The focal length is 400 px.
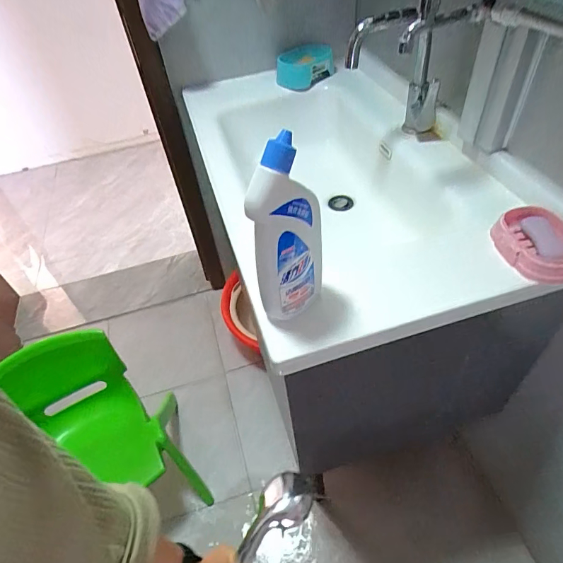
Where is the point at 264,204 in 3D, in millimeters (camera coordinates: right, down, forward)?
(-17, -78, 406)

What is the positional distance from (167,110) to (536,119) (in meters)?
1.07

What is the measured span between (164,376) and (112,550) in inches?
42.48

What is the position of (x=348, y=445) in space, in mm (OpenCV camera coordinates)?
(171, 418, 1029)

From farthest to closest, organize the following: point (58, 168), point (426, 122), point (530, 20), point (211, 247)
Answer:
point (58, 168) → point (211, 247) → point (426, 122) → point (530, 20)

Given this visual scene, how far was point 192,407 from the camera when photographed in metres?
1.33

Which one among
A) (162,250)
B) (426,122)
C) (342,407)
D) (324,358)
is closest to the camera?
(324,358)

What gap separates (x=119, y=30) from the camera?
3.720 ft

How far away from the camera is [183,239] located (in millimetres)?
1780

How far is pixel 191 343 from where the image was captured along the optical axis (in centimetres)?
148.9

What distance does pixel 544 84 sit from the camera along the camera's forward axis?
632 mm

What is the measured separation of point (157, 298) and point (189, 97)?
817mm

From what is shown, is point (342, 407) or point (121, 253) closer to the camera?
point (342, 407)

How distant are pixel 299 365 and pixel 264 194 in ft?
0.76

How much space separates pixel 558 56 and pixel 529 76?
5.4 cm

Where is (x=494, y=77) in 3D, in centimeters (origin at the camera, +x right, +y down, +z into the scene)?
(36.8, -35.4, 69.8)

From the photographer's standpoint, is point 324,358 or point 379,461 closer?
point 324,358

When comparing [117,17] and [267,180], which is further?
[117,17]

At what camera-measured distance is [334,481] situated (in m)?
1.04

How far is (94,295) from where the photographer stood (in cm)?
167.8

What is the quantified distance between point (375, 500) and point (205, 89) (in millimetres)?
1124

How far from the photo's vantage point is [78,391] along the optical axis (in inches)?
40.30

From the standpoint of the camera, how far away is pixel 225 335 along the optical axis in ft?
4.70
